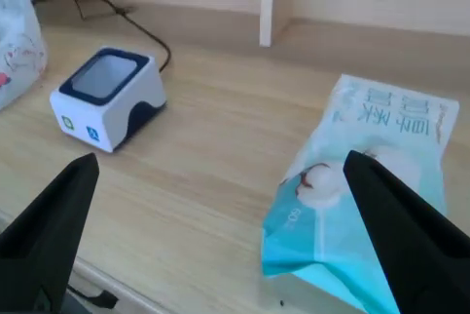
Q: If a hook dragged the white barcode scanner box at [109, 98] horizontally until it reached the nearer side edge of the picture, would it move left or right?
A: left
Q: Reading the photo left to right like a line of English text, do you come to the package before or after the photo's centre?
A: after
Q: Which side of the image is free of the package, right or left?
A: left
